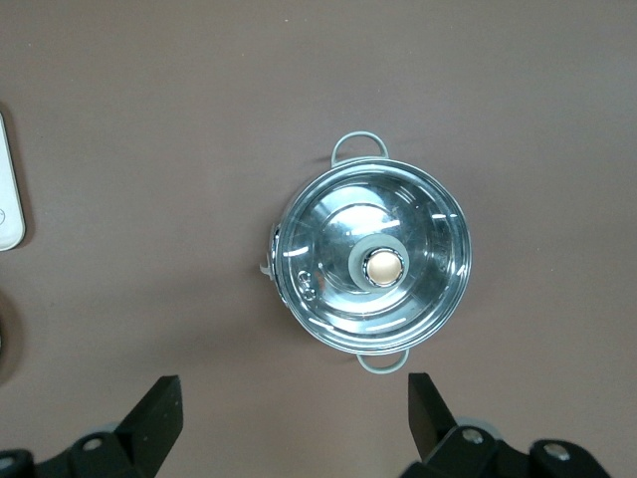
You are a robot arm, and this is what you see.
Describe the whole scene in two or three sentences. A round pot with a clear lid and a pale knob stands on a smooth brownish-grey surface, viewed from above. Part of a white object with rounded corners shows at the left edge. Two black gripper fingers reach in from the bottom of the view.
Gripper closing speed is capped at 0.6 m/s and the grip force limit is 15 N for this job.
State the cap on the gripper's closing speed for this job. The closing speed is capped at 0.6 m/s.
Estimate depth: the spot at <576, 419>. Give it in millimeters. 643mm
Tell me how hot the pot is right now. Can't tell from the photo.
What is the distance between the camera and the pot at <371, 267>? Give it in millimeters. 417mm
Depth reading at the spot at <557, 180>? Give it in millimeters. 599mm
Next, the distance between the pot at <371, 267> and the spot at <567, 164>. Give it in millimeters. 405mm
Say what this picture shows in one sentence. A pot with a glass lid and two loop handles sits on a plain brownish-grey surface, seen from above with black gripper parts at the bottom edge.
